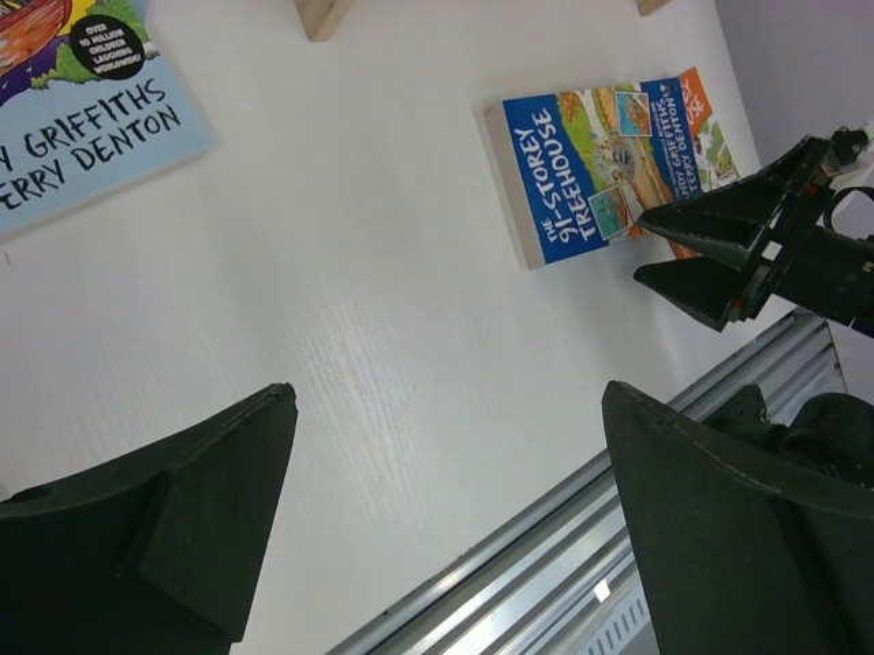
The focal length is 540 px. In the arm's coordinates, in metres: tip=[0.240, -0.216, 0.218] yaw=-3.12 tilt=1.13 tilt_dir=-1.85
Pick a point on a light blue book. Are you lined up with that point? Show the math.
Light blue book: pixel (99, 115)
Going straight down, the gripper lands at: (268, 408)
Gap right in the image ≈ -0.101 m
Gap up in the image ≈ 0.142 m
Image right, in the arm's axes = (cos(yaw), sin(yaw)) = (cos(-3.12), sin(-3.12)) = (-1.000, -0.022)
Image up, in the arm's axes = (-sin(yaw), cos(yaw)) = (0.022, -1.000)
Move = gap right × image right + gap up × image up = -0.101 × (-1.000, -0.022) + 0.142 × (0.022, -1.000) = (0.104, -0.140) m
Goal = tip + move = (0.240, -0.216) + (0.104, -0.140) = (0.344, -0.356) m
Length of the move = √(0.104² + (-0.140)²) = 0.174 m
Lined up (within 0.02 m)? 0.174 ≥ 0.02, so no
